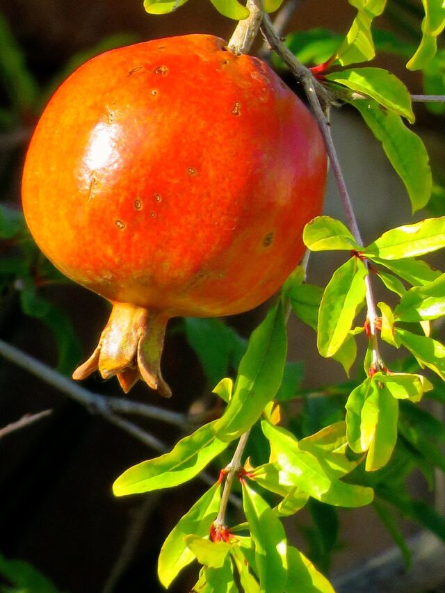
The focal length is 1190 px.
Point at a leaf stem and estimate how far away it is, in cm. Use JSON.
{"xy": [321, 109], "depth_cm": 34.6}
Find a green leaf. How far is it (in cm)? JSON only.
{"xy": [256, 375], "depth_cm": 34.5}
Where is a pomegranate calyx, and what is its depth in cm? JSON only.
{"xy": [130, 348], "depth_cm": 34.3}
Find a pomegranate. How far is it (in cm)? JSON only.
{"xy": [172, 190], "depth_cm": 31.2}
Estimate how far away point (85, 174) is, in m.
0.32
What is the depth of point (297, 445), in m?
0.35
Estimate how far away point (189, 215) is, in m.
0.31
